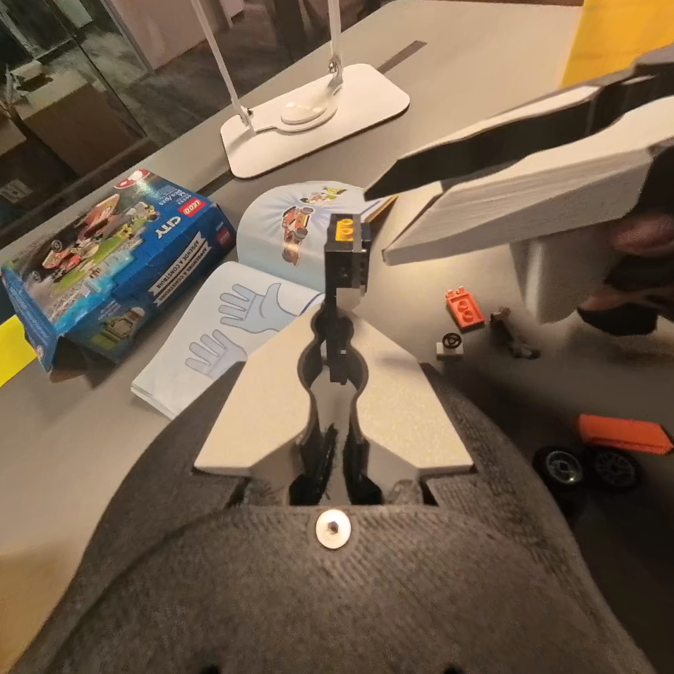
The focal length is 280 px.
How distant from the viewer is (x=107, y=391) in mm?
229

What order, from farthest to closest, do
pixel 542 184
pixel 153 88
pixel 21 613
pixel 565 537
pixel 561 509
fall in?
pixel 153 88
pixel 21 613
pixel 561 509
pixel 542 184
pixel 565 537

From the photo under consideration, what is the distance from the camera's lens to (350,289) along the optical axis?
112 mm

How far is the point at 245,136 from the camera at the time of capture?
0.372 m

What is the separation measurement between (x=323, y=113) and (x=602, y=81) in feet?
1.027

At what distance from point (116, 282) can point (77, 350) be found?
0.067 metres

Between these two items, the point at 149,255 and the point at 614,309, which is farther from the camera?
the point at 149,255

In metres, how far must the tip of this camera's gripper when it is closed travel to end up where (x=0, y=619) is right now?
0.269

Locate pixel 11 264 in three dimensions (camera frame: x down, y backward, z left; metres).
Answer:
(-0.065, -0.256, 0.296)

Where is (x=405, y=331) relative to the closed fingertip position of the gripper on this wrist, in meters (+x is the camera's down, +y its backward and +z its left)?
(0.012, -0.048, -0.048)

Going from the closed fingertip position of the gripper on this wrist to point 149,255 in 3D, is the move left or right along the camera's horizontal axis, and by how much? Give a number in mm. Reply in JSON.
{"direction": "left", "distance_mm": 152}

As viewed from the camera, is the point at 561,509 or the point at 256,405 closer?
the point at 256,405

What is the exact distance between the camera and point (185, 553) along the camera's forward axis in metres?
0.047

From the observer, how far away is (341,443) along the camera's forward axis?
6.86 inches

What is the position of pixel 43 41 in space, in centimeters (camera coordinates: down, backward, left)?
(-408.2, -390.7, 406.2)

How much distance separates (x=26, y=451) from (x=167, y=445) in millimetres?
256

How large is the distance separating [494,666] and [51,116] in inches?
114.08

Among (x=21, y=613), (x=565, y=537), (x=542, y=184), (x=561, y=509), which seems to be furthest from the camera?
(x=21, y=613)

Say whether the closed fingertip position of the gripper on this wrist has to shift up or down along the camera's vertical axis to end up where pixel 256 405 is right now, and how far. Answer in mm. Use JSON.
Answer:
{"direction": "down", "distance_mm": 34}

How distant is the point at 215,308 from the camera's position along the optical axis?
0.225 m

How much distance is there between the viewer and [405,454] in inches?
2.63

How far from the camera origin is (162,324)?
0.249 meters

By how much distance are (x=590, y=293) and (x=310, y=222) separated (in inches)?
7.25

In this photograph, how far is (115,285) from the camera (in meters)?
0.220

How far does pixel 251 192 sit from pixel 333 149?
4.15 inches

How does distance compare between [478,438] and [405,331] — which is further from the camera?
[405,331]

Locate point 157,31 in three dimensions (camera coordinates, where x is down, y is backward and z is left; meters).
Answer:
(-2.880, -2.668, 1.691)
